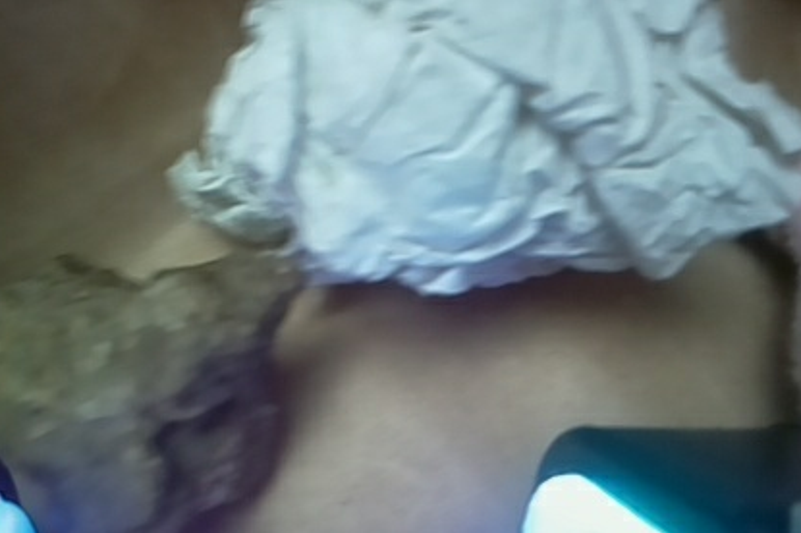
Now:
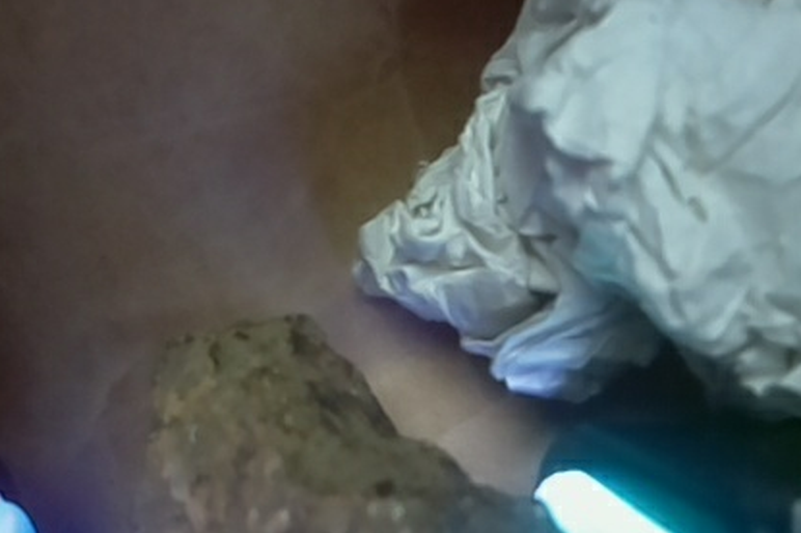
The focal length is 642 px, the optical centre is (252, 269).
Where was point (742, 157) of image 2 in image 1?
[363, 148]
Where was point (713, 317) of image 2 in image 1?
[362, 260]
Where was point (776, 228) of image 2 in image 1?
[391, 194]
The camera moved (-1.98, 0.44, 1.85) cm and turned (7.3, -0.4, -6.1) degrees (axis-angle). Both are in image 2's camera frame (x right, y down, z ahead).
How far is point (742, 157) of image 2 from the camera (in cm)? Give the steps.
Same point in image 1: (363, 148)
Lens distortion: too large to triangulate
Depth by eye: about 3.7 cm
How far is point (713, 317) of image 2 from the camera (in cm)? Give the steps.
Same point in image 1: (362, 260)
Lens distortion: too large to triangulate
Depth by eye: about 3.9 cm
